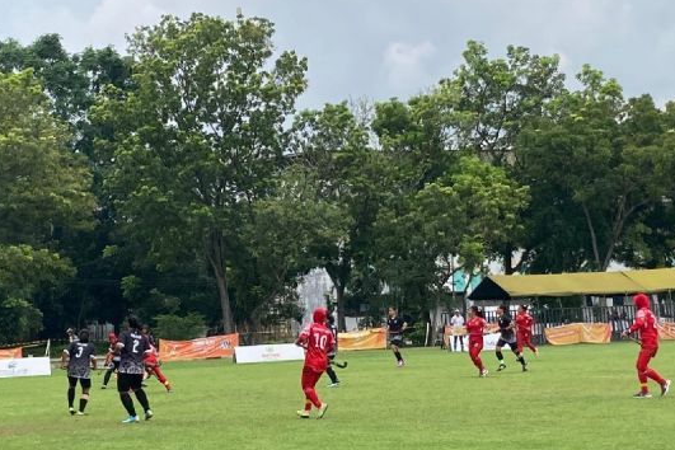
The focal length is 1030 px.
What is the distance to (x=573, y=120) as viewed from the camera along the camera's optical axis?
180 feet

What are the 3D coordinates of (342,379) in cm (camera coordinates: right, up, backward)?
(14, -414, -2741)

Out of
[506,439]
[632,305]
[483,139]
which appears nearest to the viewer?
[506,439]

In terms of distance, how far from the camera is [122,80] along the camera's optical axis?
2503 inches

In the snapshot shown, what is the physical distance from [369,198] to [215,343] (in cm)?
1113

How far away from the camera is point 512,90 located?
58.8 metres

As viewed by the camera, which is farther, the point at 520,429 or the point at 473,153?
the point at 473,153

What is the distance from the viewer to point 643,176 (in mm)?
54506

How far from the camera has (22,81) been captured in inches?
1977

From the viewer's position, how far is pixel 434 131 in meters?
54.5

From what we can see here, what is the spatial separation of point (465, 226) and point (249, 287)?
1315 cm

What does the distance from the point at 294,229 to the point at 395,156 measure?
8.32m

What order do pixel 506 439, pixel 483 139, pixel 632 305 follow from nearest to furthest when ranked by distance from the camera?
pixel 506 439, pixel 632 305, pixel 483 139

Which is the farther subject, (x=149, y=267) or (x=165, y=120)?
(x=149, y=267)

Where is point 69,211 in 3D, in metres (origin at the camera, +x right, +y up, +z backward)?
(-13.05, 0.65, -50.01)

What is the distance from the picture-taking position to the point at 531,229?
192 feet

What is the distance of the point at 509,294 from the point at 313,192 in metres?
10.6

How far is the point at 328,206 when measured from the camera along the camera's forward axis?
4944 cm

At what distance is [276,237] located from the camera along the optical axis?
4856 centimetres

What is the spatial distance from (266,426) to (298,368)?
19.1 m

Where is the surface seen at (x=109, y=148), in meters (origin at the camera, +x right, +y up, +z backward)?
(-11.49, 3.88, -51.96)

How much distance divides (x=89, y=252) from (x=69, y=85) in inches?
403

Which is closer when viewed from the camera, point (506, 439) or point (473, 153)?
point (506, 439)
